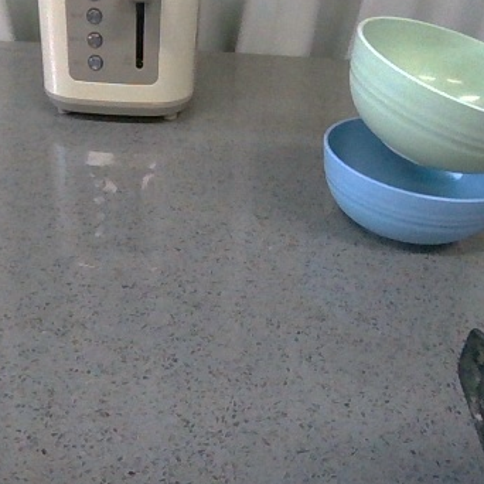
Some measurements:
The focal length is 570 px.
From the lens, the blue bowl located at <408, 201> is about 14 in away.
Distance from the fingertips to the green bowl located at <423, 126>: 11 in.
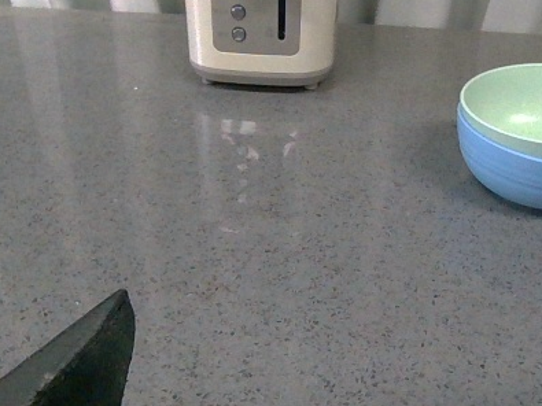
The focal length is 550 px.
From the lens, the blue bowl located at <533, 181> is about 14 in away.
